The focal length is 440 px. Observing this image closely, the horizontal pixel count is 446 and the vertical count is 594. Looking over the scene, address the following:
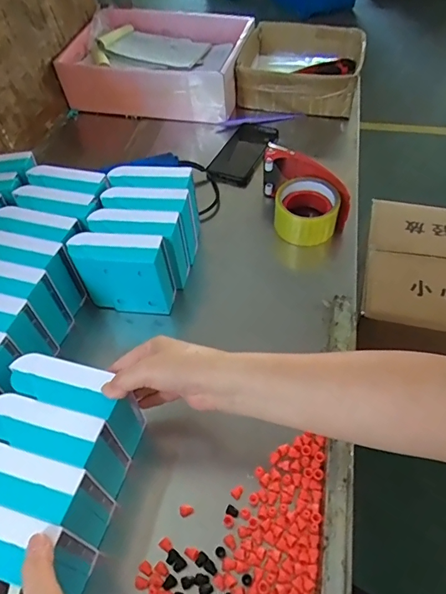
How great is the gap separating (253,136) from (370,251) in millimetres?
446

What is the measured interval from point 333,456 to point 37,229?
17.28 inches

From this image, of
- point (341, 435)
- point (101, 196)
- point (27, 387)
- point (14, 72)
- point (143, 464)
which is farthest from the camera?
point (14, 72)

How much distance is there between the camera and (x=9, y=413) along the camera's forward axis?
40.4 centimetres

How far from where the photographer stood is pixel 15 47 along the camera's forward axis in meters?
0.75

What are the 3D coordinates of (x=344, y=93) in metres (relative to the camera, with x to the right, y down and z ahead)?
(0.217, -0.362, 0.787)

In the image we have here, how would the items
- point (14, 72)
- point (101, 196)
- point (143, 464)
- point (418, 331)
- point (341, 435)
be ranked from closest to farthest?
point (341, 435)
point (143, 464)
point (101, 196)
point (14, 72)
point (418, 331)

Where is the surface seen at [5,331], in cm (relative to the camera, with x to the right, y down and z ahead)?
(-22.8, 3.6, 46.2)

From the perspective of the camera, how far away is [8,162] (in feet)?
2.10

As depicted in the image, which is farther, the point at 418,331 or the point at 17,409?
the point at 418,331

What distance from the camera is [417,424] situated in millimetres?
341

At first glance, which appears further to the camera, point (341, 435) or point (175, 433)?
point (175, 433)

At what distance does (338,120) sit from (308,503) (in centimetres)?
68.2

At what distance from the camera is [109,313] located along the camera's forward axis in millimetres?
605

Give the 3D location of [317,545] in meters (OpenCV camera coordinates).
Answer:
(0.087, 0.228, 0.405)

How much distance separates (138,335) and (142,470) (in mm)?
184

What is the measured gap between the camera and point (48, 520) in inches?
13.54

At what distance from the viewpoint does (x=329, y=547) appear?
15.45 inches

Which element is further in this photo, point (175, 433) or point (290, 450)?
point (175, 433)

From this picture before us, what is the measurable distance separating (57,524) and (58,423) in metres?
0.08

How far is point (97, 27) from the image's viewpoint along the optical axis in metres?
0.90

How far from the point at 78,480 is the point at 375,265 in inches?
36.61

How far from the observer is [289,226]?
2.062 feet
